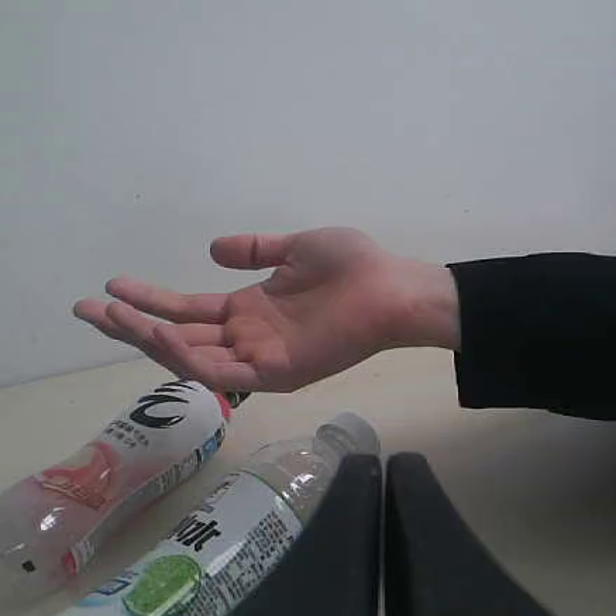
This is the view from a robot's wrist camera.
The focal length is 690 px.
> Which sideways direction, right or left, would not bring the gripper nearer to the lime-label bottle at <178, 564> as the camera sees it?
right
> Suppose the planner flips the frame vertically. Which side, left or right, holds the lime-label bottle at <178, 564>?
left
